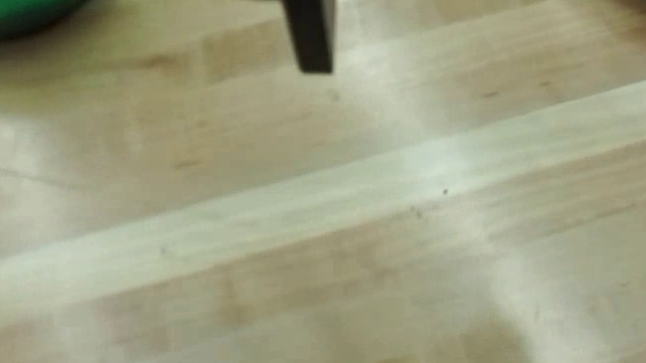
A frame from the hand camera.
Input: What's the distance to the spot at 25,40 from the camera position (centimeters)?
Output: around 35.0 cm
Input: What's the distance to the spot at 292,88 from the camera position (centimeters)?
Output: around 33.2 cm
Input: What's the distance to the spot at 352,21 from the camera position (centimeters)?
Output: around 34.8 cm
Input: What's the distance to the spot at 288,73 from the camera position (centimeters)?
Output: around 33.6 cm
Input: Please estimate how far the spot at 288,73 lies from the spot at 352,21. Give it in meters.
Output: around 0.042 m
